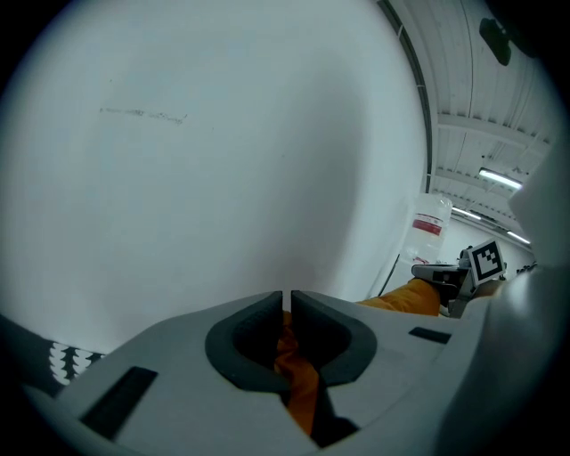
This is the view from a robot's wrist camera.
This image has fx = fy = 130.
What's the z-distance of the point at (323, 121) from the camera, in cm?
20.4 cm, roughly.
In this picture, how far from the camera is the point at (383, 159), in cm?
Estimated at 39.5 cm.
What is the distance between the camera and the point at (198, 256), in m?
Maybe 0.155 m.
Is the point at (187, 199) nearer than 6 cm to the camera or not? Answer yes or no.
no
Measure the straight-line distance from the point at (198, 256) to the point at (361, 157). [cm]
Roughly 40.9 cm.
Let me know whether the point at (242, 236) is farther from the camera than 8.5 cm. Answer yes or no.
yes
